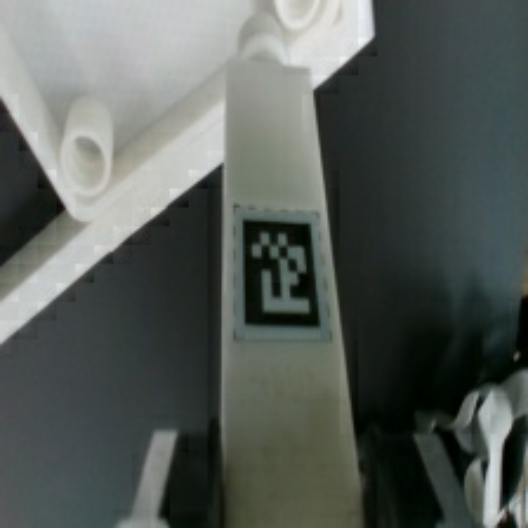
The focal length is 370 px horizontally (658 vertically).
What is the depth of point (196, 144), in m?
0.279
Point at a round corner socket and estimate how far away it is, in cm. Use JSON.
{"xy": [86, 149], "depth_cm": 28.1}
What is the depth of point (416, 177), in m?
0.382
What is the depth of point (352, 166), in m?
0.359
